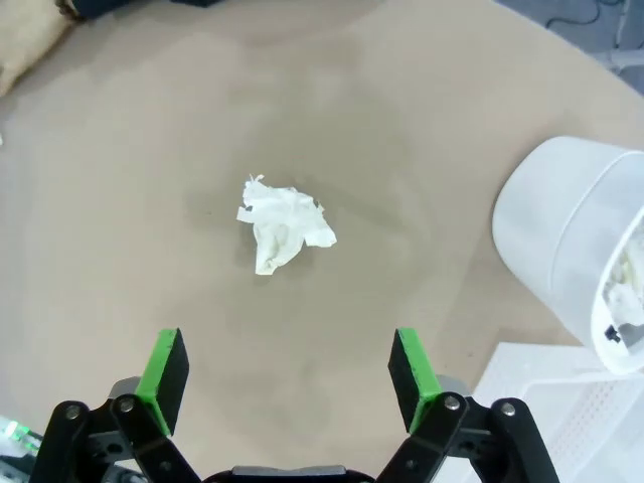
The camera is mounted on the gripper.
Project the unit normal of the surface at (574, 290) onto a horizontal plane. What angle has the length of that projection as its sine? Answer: about 89°
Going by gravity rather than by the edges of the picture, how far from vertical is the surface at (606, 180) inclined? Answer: about 0°
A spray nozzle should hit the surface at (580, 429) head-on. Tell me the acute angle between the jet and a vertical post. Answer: about 81°
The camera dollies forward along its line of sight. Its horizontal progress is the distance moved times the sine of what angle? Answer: about 21°
